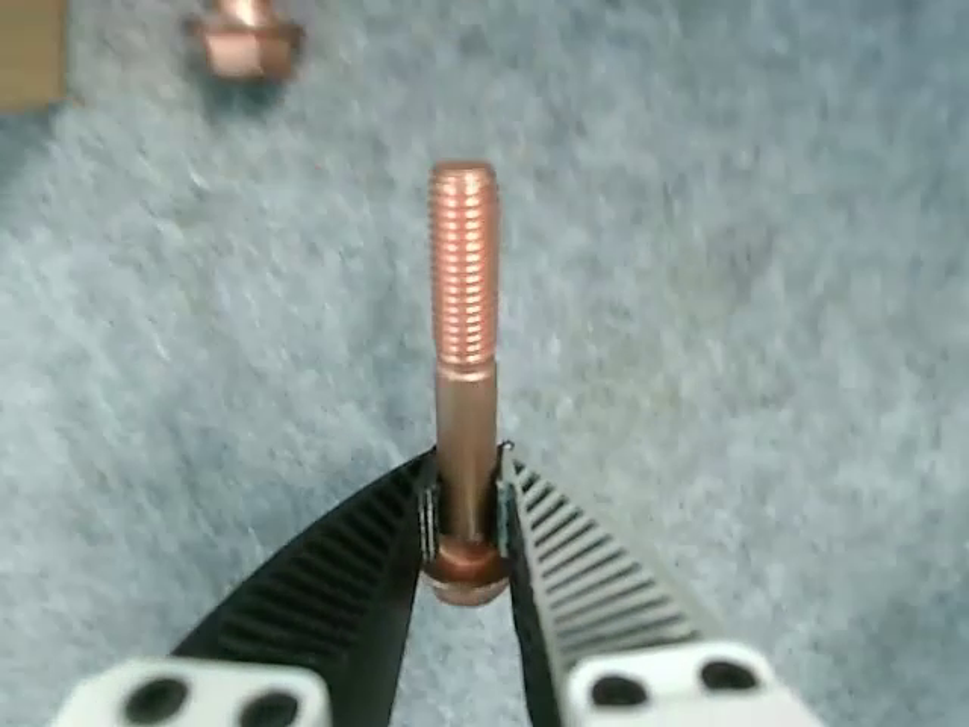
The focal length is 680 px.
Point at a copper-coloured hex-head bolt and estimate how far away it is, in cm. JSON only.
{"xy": [247, 41], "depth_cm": 12.3}
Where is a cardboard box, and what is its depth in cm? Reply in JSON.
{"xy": [32, 23], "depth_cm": 12.6}
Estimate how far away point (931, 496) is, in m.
0.16
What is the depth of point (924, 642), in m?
0.17
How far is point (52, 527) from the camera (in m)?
0.18
